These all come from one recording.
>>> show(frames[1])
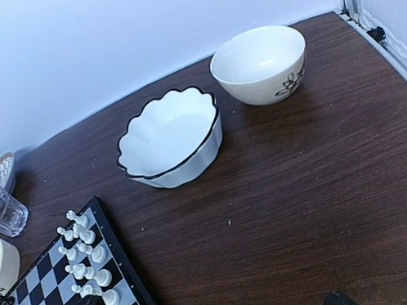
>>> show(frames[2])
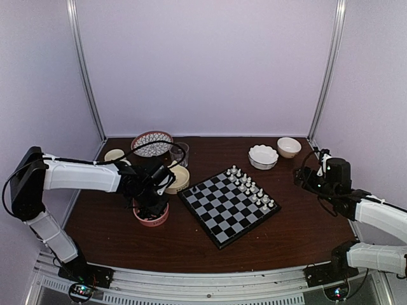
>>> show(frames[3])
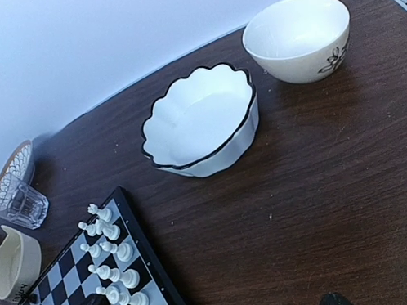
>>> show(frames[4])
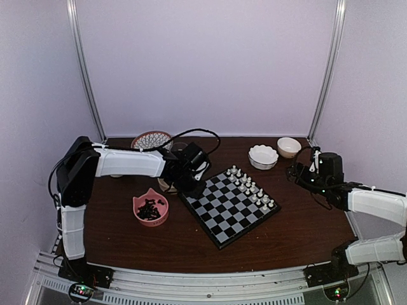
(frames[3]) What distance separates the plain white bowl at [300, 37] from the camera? around 29.4 centimetres
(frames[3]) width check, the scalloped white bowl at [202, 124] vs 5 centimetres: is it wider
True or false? true
